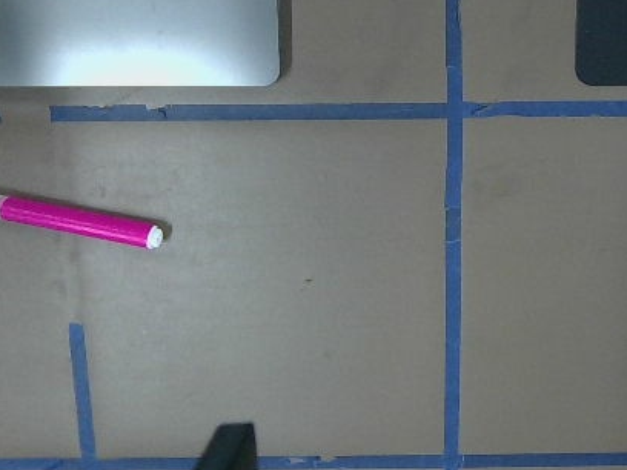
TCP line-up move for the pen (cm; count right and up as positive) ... [-24, 0]
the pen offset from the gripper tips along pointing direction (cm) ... 28
